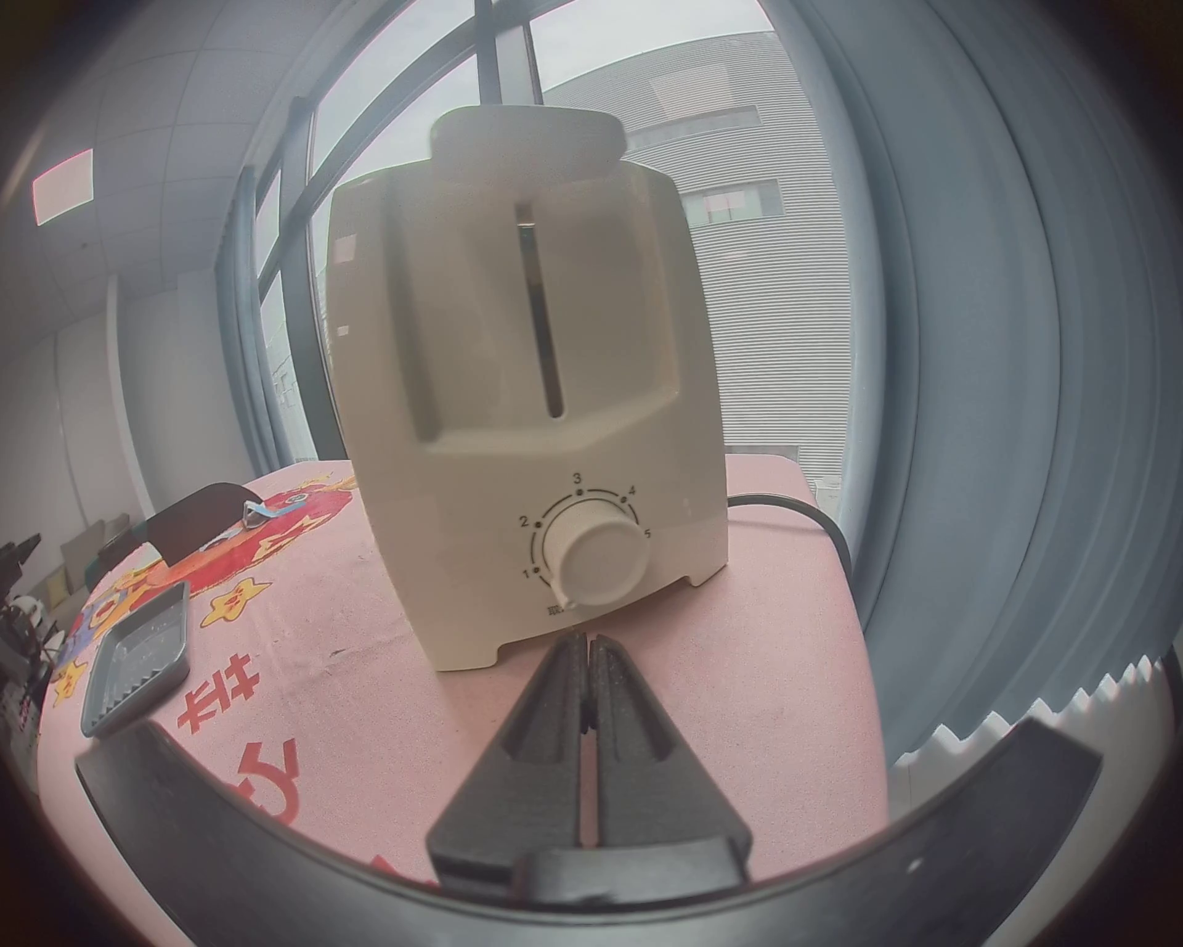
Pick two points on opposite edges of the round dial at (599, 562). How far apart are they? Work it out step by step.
True size ≈ 3.2 cm
Edges: (583, 500), (610, 604)
Apparent size = √((610 - 583)² + (604 - 500)²) = 107 px
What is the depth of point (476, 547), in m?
0.085
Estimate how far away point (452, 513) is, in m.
0.080
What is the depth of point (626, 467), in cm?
9.5
